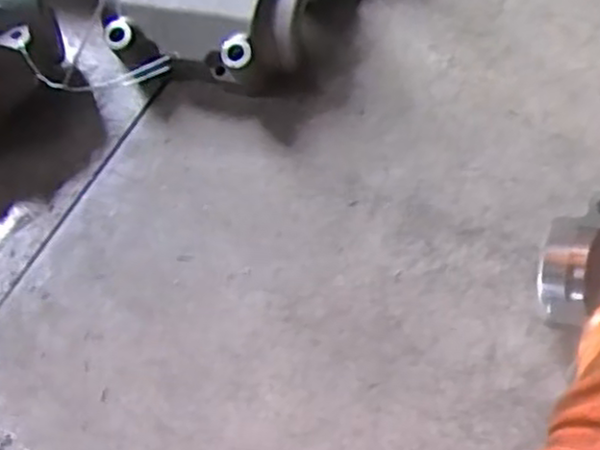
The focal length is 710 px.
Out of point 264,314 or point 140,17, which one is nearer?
point 264,314

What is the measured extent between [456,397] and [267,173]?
7.12 inches

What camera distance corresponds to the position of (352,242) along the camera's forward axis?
418 mm

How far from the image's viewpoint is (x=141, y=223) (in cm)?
43.3

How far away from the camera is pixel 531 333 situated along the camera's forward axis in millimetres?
380

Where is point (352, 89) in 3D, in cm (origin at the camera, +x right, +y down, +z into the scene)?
(3.6, -9.0, 49.1)

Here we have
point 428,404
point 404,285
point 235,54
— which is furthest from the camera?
point 235,54

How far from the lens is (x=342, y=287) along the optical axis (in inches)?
15.74

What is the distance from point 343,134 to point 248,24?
90 mm

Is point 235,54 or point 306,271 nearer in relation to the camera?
point 306,271

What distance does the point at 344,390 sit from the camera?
0.366 meters

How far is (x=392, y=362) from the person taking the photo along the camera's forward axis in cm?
37.5

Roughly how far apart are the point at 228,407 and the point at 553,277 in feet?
0.605

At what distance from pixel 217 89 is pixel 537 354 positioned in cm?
27.0

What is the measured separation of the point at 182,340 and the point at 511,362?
0.179 metres

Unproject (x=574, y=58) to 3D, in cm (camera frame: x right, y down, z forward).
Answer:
(18.6, -11.1, 49.2)

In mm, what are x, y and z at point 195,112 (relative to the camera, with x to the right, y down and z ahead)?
(-69, -74, 484)

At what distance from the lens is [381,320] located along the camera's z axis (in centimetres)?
38.7

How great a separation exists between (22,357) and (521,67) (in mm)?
366

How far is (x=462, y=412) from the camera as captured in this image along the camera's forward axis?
35.6 centimetres

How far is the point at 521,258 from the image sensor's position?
0.403m

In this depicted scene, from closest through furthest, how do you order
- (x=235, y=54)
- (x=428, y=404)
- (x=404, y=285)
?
(x=428, y=404) → (x=404, y=285) → (x=235, y=54)

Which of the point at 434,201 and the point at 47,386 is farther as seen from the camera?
the point at 434,201
